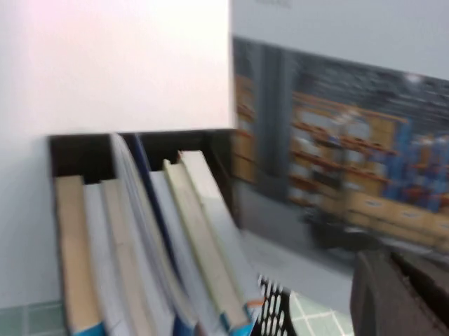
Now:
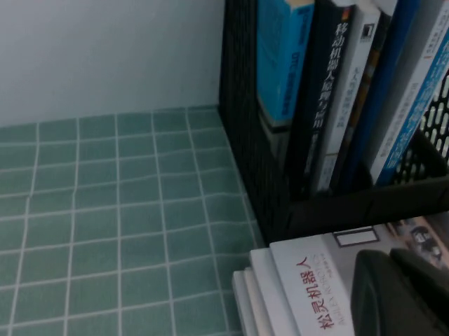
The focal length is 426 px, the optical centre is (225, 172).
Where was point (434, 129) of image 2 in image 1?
out of view
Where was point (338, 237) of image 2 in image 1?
out of view
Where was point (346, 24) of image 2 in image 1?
out of view
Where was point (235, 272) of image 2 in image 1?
out of view
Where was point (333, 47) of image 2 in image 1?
out of view
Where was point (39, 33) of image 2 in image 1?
out of view
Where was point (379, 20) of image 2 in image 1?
out of view
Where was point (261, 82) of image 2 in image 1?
out of view
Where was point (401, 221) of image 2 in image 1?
out of view
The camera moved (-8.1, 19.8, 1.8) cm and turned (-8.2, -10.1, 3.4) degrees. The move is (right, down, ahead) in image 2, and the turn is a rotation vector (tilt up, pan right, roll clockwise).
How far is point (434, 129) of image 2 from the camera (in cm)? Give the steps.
In image 1: out of view, so can't triangulate
Estimated depth ≈ 56.5 cm
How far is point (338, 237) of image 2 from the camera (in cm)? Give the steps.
In image 1: out of view, so can't triangulate
Estimated depth ≈ 42.7 cm
